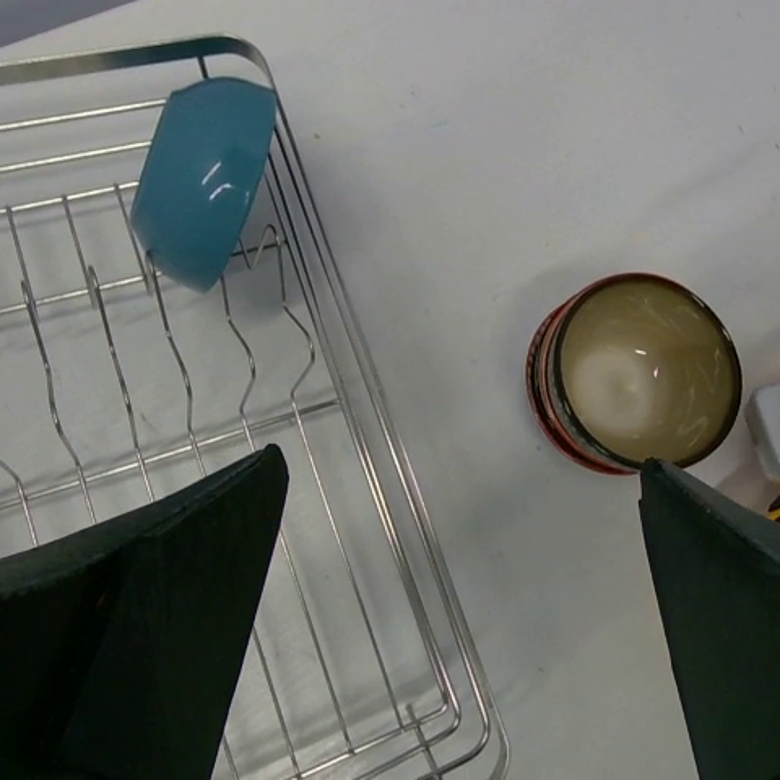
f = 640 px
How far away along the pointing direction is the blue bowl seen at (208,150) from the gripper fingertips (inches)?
Looks like 7.7 in.
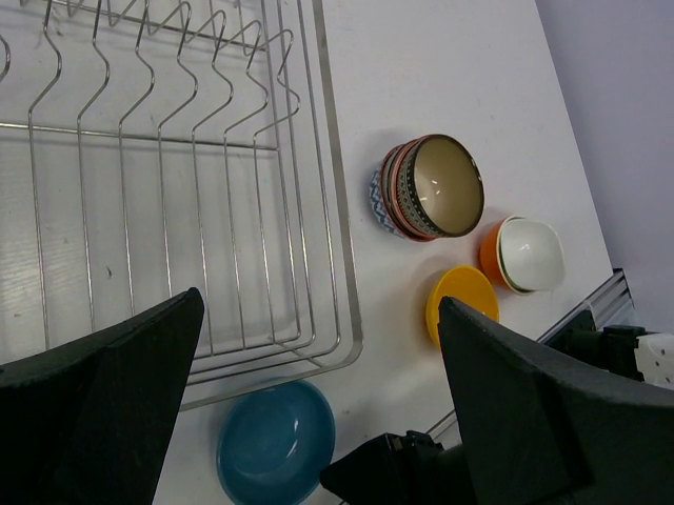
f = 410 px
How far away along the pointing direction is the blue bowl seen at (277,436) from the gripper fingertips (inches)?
Looks like 1.5 in.
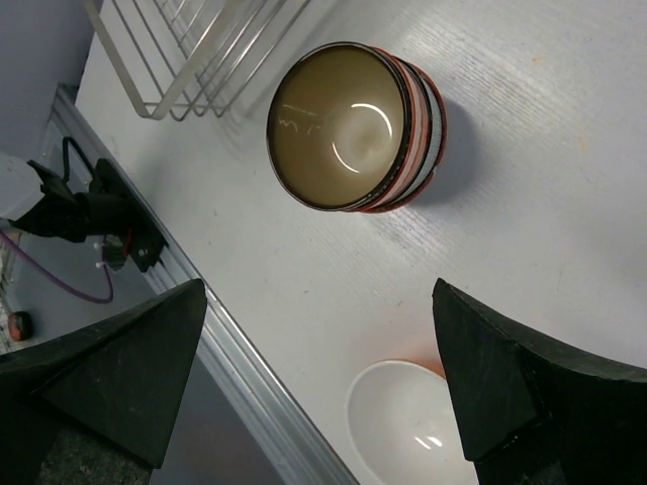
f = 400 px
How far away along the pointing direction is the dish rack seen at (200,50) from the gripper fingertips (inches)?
Looks like 10.1 in.
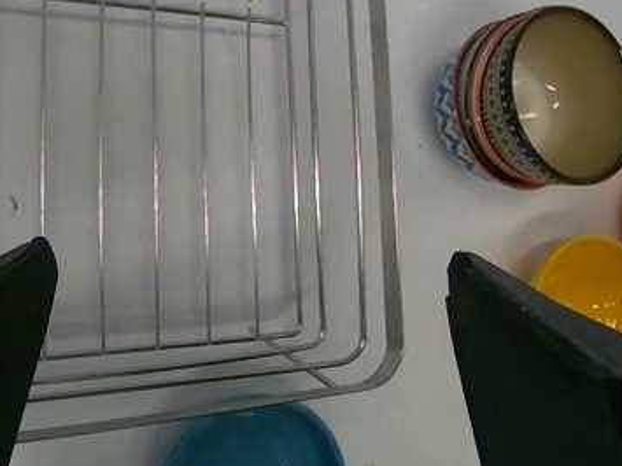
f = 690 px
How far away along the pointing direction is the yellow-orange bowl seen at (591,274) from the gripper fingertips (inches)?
Looks like 7.8 in.
